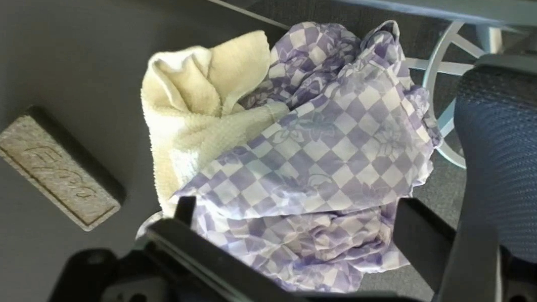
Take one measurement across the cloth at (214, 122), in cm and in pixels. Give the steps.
Physical size ~ 12.3 cm
Edge pixels: (150, 137), (286, 107)
Apparent size = sqrt((286 - 150)**2 + (137 - 107)**2) = 139 px
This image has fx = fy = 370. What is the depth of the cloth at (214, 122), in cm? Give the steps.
Distance from the camera = focal length * physical size / apparent size = 370 * 12.3 / 139 = 32.7 cm
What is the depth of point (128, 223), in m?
0.410
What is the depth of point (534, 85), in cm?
13.0
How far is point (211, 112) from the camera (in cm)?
32.2
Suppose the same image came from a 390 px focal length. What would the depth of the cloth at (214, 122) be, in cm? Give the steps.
Distance from the camera = focal length * physical size / apparent size = 390 * 12.3 / 139 = 34.5 cm
